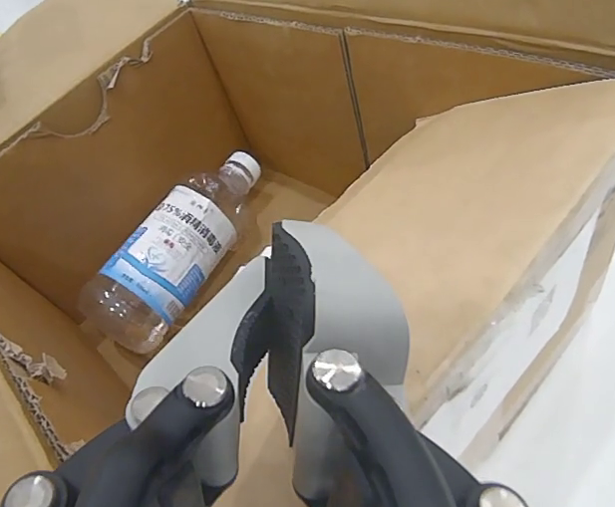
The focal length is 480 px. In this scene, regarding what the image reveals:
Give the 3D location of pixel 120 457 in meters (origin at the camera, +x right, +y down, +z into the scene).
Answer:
(-0.028, 0.030, 0.068)

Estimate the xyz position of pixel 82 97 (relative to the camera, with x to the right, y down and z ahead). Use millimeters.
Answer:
(-151, -104, 309)

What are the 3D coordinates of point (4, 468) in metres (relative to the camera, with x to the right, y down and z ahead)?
(-0.091, 0.064, 0.134)

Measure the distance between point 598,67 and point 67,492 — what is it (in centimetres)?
22.1

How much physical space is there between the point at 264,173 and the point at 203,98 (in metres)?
0.094

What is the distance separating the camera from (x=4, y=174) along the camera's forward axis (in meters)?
0.293

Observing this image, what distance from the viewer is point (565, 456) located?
25.0 centimetres

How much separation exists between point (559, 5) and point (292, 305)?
0.571 feet

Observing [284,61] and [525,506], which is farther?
[284,61]

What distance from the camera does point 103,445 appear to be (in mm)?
74

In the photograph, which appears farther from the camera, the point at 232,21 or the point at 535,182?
the point at 232,21

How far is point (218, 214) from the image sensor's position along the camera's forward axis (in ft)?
1.126

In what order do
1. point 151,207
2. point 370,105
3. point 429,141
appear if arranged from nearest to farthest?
point 429,141
point 370,105
point 151,207

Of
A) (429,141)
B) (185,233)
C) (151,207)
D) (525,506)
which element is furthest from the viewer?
(151,207)

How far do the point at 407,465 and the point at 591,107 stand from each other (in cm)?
16.7

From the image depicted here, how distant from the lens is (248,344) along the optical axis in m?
0.100

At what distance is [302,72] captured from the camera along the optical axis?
1.014ft

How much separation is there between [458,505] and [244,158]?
13.66 inches

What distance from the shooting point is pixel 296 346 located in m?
0.097

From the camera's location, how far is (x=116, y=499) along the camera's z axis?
62mm

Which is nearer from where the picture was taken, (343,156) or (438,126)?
(438,126)

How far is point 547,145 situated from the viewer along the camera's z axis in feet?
0.584

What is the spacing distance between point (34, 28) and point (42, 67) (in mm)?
51
